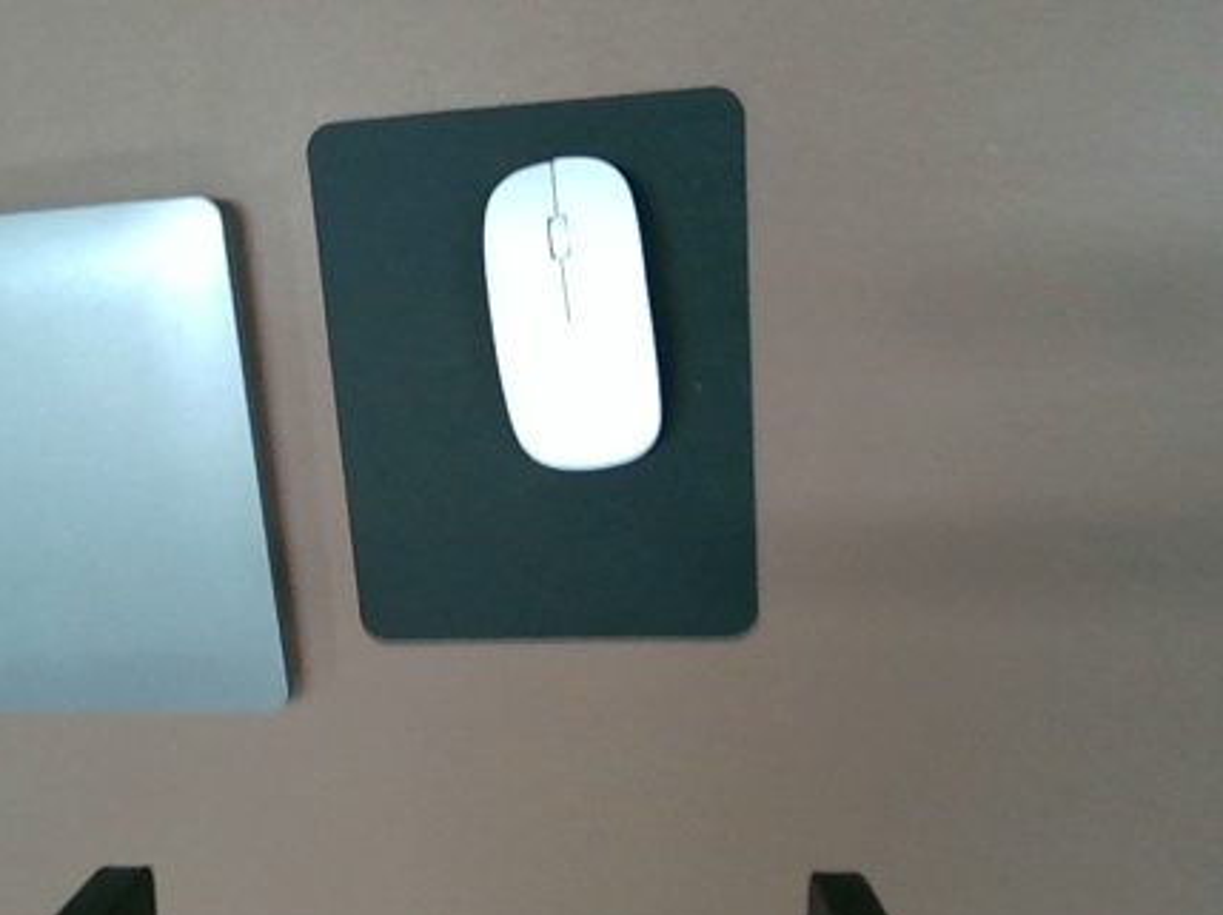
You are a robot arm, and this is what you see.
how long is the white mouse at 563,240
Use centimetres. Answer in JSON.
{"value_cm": 11.2}
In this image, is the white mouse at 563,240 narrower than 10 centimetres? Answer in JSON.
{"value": true}
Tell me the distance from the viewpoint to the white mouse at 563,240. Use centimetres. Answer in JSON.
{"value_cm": 39.2}
